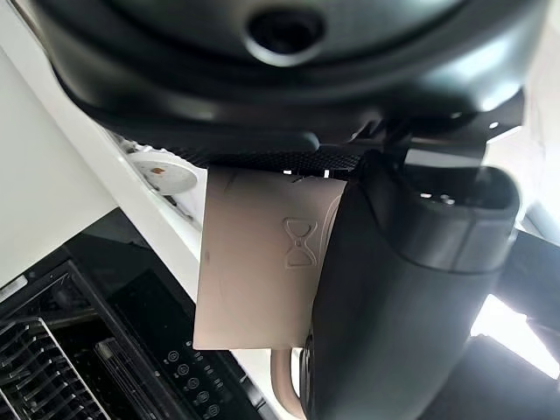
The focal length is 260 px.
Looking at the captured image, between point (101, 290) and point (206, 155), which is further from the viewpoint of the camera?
point (101, 290)

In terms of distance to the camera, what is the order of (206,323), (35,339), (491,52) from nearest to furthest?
1. (491,52)
2. (206,323)
3. (35,339)

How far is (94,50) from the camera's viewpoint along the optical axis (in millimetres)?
47

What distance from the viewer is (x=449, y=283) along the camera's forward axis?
0.057 meters

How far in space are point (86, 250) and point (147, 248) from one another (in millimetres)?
88

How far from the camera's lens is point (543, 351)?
0.095 m

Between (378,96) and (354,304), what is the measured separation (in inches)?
1.93

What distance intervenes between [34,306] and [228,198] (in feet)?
1.560

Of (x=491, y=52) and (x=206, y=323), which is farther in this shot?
(x=206, y=323)

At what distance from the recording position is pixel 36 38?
39.7cm

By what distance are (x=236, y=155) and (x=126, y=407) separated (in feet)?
1.548

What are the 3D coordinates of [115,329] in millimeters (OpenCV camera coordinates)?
(-260, 159, 389)

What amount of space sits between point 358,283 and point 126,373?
1.504ft

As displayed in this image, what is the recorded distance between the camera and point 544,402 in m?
0.084

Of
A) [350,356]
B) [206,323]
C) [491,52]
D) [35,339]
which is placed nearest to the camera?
[491,52]

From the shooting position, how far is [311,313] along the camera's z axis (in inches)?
3.64

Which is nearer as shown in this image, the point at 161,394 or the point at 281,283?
the point at 281,283

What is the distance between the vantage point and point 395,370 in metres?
0.069

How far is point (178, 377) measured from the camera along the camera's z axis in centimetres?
38.8

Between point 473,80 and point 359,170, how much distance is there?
2.9 cm

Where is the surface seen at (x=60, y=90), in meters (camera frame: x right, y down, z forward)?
(-0.340, -0.191, 0.386)

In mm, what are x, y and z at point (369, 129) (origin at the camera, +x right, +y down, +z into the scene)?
(17, -20, 58)

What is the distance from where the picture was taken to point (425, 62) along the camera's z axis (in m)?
0.043
